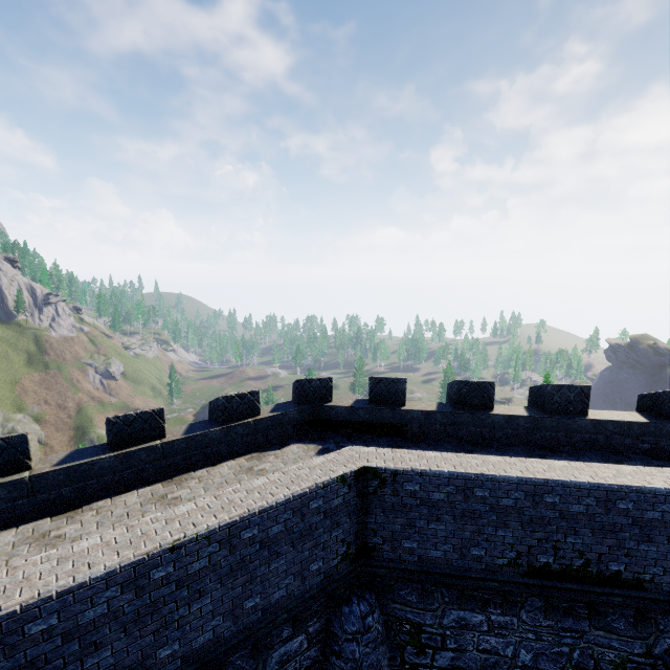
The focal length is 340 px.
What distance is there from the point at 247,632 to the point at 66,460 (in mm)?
5842

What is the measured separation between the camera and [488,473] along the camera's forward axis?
303 inches

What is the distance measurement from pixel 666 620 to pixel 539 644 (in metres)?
2.95

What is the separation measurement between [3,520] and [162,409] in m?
3.75

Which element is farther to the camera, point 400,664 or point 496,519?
point 400,664

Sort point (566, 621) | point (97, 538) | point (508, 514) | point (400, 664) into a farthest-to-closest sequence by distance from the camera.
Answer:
point (400, 664), point (566, 621), point (508, 514), point (97, 538)

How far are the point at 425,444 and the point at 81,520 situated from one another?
9649mm

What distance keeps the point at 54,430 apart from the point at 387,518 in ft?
292

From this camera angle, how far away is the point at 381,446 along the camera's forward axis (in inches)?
442

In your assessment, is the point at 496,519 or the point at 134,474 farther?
the point at 134,474

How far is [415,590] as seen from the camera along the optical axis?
348 inches

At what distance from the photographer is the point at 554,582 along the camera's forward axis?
25.4ft

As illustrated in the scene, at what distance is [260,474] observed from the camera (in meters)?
9.53

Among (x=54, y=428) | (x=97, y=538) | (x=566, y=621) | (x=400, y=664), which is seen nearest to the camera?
(x=97, y=538)

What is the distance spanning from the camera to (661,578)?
7.40 m

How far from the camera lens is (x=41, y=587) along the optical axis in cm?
474

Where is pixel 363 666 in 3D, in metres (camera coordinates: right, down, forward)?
(0.70, 8.02, 8.11)

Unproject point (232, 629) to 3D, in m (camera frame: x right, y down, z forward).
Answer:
(-1.97, 5.68, 6.45)

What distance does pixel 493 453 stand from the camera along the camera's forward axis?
1074 cm

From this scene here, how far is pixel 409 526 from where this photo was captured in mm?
8094

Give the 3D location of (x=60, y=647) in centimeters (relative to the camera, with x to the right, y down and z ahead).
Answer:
(-396, 450, 482)

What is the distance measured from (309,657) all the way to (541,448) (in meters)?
9.10

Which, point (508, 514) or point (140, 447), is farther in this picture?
point (140, 447)
